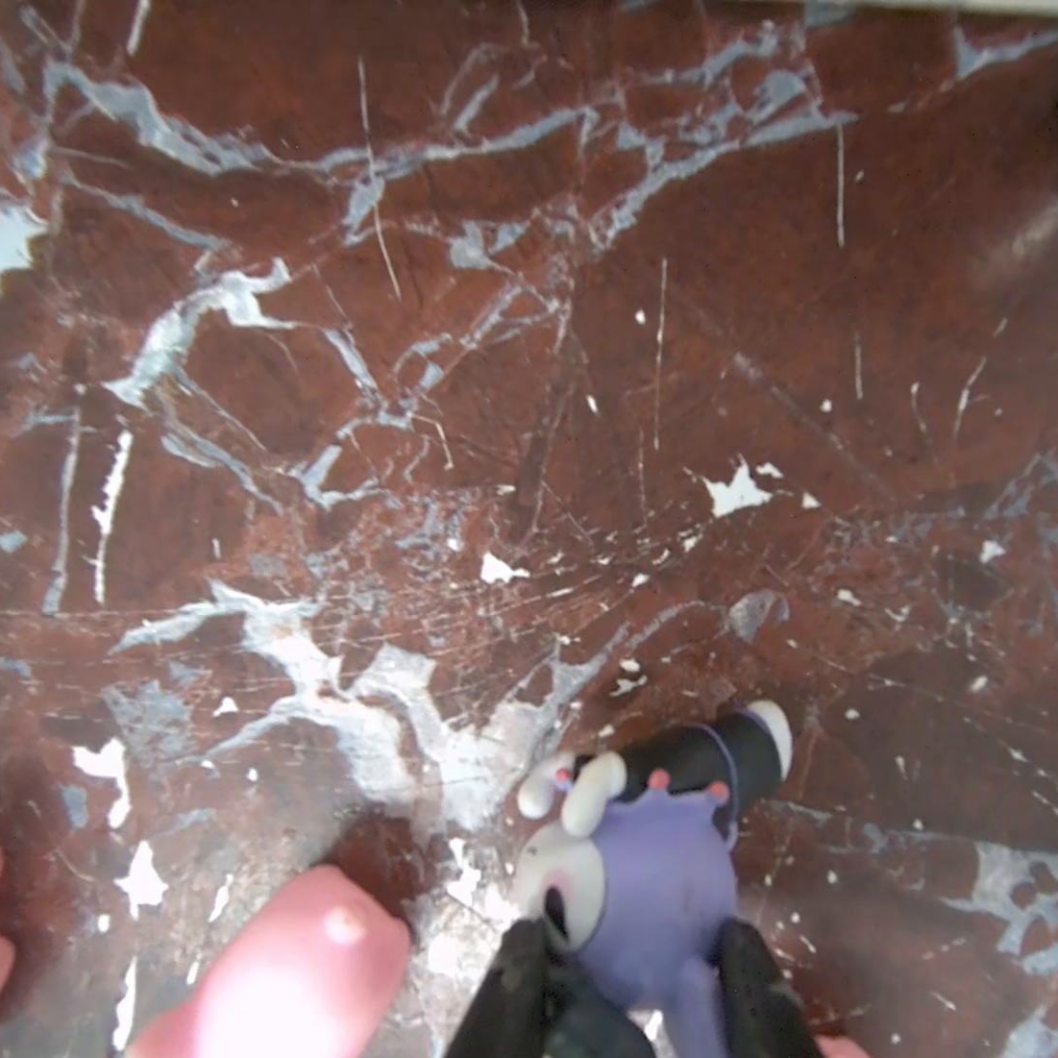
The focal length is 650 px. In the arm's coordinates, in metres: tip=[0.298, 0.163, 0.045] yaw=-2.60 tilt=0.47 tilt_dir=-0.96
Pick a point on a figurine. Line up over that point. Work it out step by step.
Figurine: at (654, 890)
Going straight down, the gripper lands at: (616, 953)
Gap right in the image ≈ 0.005 m
Gap up in the image ≈ 0.012 m
Image right, in the arm's axes = (cos(yaw), sin(yaw)) = (cos(-2.60), sin(-2.60)) = (-0.857, -0.516)
Image up, in the arm's axes = (-sin(yaw), cos(yaw)) = (0.516, -0.857)
Move = gap right * image right + gap up * image up = 0.005 * (-0.857, -0.516) + 0.012 * (0.516, -0.857) = (0.002, -0.013) m
New position = tip + move = (0.298, 0.163) + (0.002, -0.013) = (0.300, 0.150) m
Distance to move = sqrt(0.002^2 + (-0.013)^2) = 0.013 m
Lined up already (within 0.02 m)? 0.013 < 0.02, so yes
